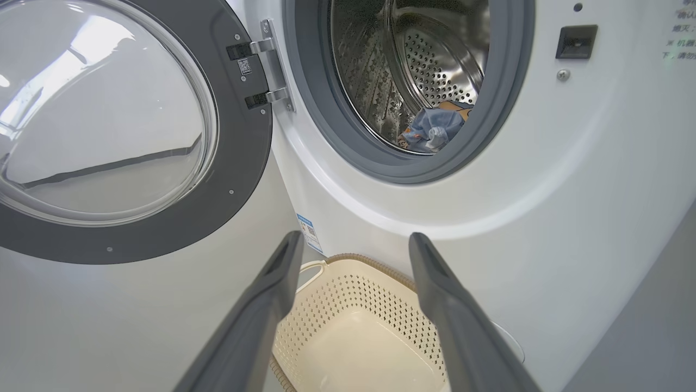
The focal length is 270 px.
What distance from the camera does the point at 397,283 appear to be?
437mm

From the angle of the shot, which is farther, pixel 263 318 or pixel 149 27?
pixel 149 27

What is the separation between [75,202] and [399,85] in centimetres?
58.7

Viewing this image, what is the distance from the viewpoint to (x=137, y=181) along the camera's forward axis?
390mm

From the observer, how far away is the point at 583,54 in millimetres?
174

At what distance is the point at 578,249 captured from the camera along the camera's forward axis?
0.223 meters

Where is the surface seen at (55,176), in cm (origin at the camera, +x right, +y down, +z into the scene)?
(-39.0, -2.5, 33.1)

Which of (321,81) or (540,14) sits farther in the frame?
(321,81)

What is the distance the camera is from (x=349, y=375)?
1.476 feet

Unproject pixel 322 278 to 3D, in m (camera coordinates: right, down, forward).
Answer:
(-0.050, 0.157, 0.495)

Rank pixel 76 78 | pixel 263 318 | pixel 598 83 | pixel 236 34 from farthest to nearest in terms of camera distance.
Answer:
pixel 236 34
pixel 76 78
pixel 598 83
pixel 263 318

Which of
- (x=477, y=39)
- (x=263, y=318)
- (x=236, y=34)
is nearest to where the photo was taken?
(x=263, y=318)

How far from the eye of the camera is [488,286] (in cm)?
31.9

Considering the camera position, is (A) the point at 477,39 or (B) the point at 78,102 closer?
(B) the point at 78,102

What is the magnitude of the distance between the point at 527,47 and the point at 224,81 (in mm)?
392

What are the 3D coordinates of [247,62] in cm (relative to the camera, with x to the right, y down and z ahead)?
(-15.8, -20.6, 40.8)

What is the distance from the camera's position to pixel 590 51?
0.558ft

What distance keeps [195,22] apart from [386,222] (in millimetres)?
401

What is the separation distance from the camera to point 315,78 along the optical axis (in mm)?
421

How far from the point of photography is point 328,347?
19.64 inches

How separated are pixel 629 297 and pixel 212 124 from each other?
0.533 meters

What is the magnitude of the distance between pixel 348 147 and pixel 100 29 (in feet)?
1.149

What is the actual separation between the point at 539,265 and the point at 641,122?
0.153 m
